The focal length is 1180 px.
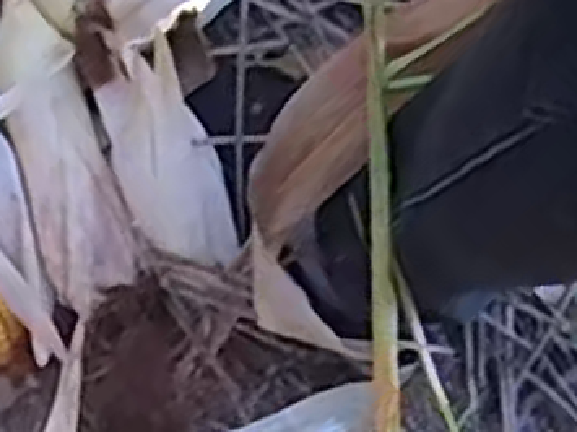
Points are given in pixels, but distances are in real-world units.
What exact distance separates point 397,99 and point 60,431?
0.268 m

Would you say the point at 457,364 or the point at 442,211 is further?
the point at 457,364

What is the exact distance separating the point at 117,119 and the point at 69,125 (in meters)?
0.031

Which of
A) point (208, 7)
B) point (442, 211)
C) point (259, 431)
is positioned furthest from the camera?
point (208, 7)

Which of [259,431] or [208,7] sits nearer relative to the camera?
[259,431]

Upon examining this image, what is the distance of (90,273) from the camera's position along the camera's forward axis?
0.714 metres

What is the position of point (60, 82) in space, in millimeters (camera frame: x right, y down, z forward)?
(-144, -85, 740)

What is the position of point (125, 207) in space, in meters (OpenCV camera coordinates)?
(-0.102, -0.006, 0.739)

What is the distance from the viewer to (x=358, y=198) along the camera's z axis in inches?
25.61

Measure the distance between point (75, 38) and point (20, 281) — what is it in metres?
0.158

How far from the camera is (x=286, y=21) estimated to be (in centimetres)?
82.3

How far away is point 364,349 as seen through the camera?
0.637m

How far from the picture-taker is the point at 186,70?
2.475 feet

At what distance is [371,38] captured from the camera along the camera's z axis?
616 millimetres

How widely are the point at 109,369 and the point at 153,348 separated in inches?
1.16

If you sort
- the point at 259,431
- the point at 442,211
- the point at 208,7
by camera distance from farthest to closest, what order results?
1. the point at 208,7
2. the point at 259,431
3. the point at 442,211

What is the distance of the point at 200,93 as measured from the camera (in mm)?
756

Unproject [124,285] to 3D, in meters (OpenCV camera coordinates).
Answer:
(-0.099, 0.042, 0.707)

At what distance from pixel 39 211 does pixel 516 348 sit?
0.320m

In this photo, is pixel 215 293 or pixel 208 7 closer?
pixel 215 293

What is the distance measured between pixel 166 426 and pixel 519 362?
23.8 centimetres

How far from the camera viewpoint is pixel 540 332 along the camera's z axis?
78.7 cm

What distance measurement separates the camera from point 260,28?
2.694 ft
